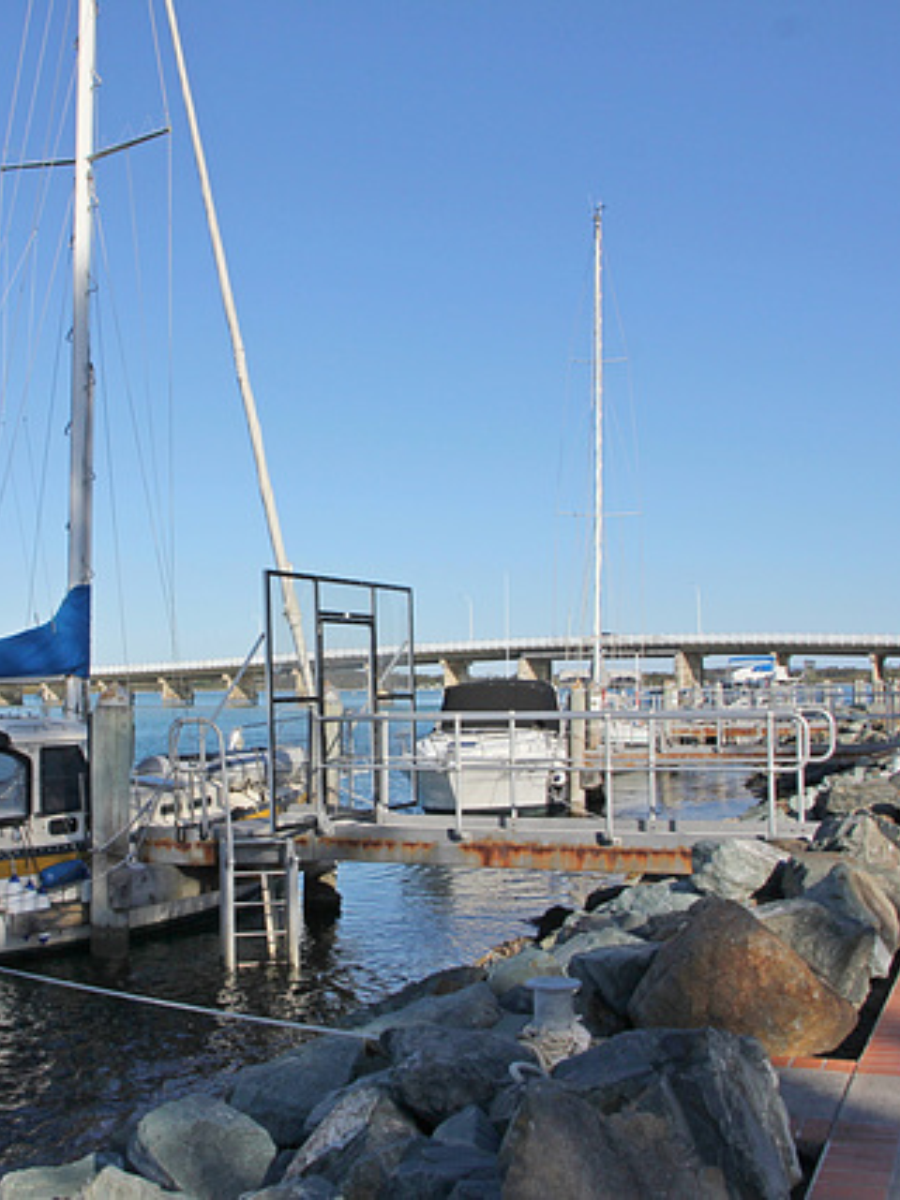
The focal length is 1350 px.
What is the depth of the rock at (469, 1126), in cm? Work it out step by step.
Opposite edges: (434, 1130), (500, 1140)
Physical span ~ 30.3 cm
Apparent span = sqrt((500 - 434)**2 + (1140 - 1130)**2) = 67 px
Distance = focal length * physical span / apparent span = 1350 * 30.3 / 67 = 610.5 cm
